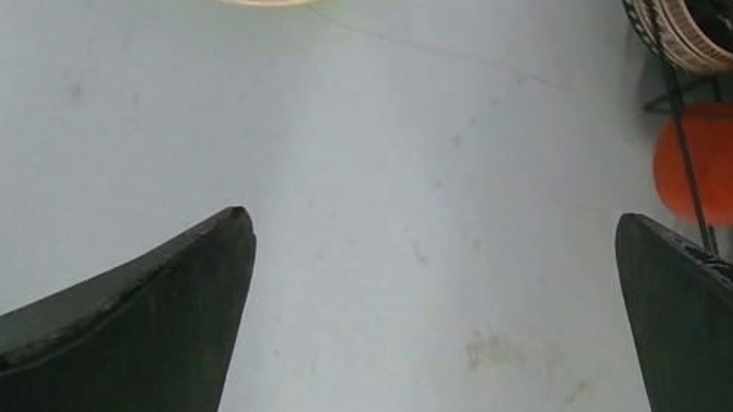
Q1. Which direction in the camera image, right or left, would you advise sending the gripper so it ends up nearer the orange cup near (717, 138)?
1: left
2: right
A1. 2

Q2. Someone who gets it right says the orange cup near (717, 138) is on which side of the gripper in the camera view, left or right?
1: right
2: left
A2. 1

